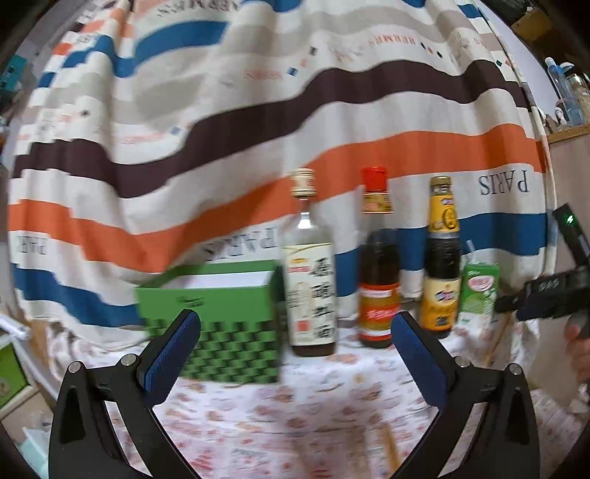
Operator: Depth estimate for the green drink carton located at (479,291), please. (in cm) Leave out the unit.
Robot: 27.4
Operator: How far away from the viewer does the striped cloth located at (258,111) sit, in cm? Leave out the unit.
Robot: 29.2
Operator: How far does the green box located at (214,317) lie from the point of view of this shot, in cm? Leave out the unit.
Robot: 23.2
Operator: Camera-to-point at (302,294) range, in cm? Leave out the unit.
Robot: 28.4
